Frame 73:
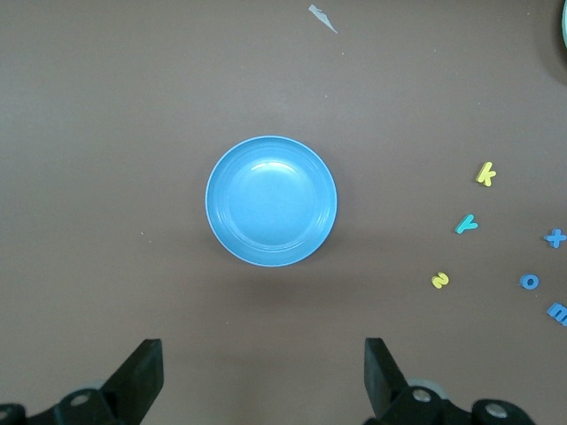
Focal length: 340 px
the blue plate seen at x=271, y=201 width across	19.9 centimetres
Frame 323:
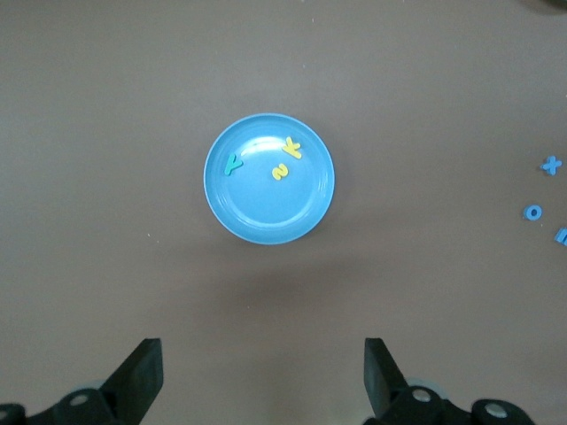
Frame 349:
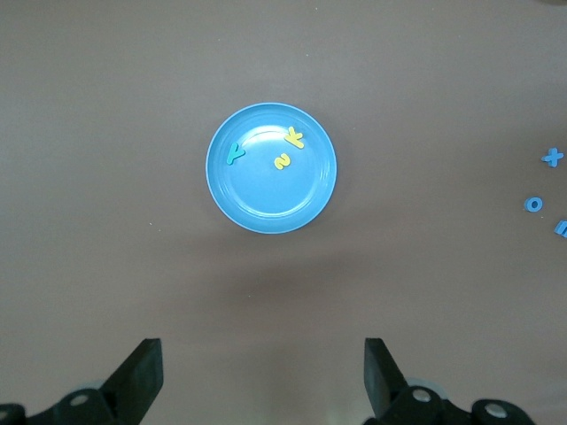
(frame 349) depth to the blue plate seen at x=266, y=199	54.7 centimetres
